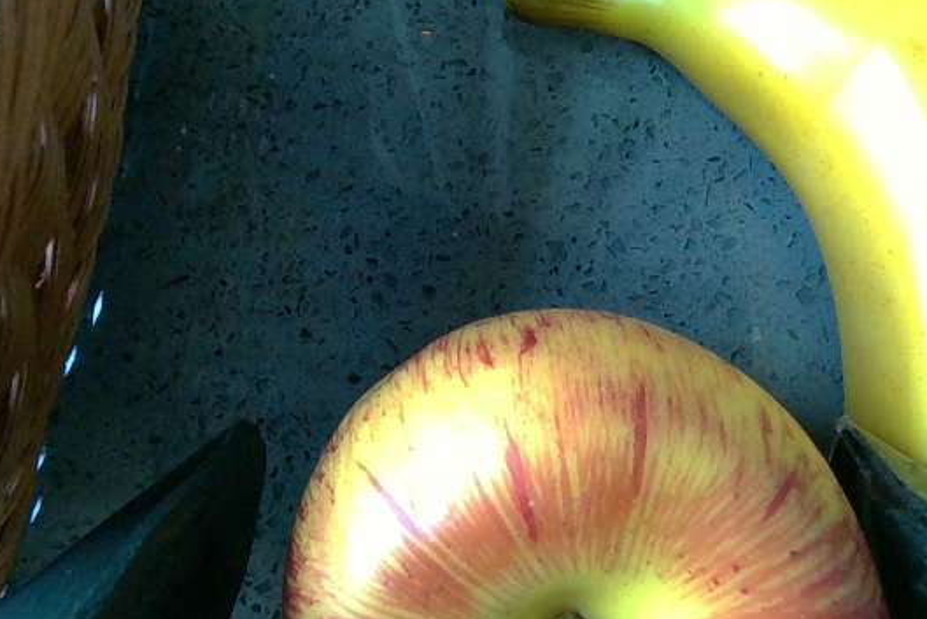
To keep a tool well away from the apple, on which side of the banana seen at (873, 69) should it wait, left or right in the image?
Right
Tap the banana on its left side, camera view. Does the banana end up farther or closer, relative to the apple?
Farther
In a depth map coloured red for near and blue for far, would the banana be redder than the apple?
No
